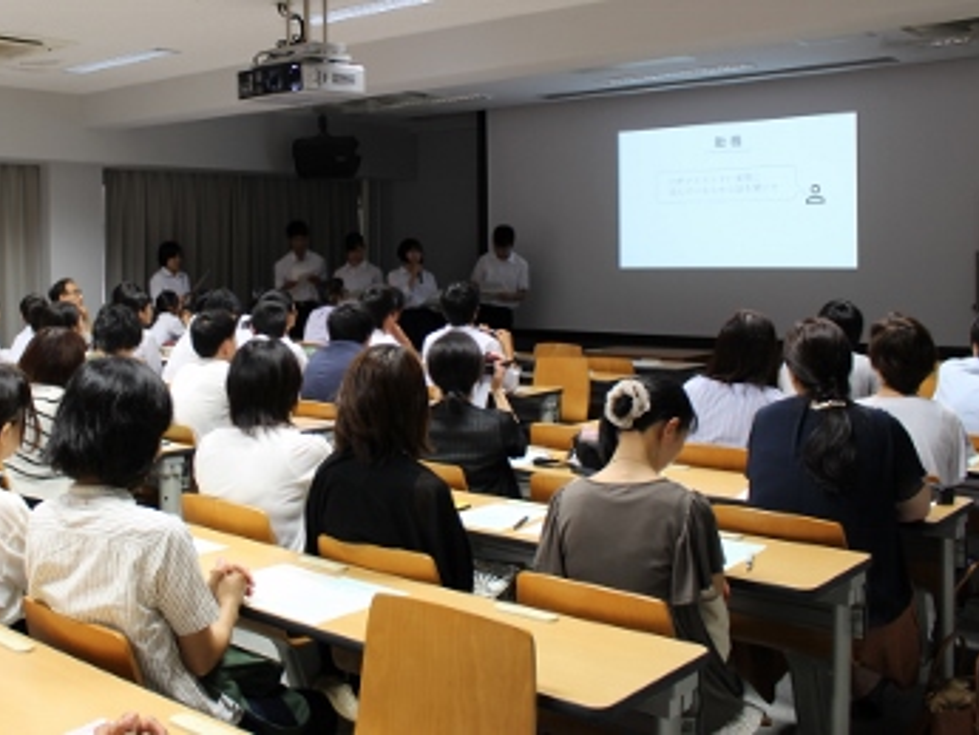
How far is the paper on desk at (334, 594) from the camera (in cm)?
280.9
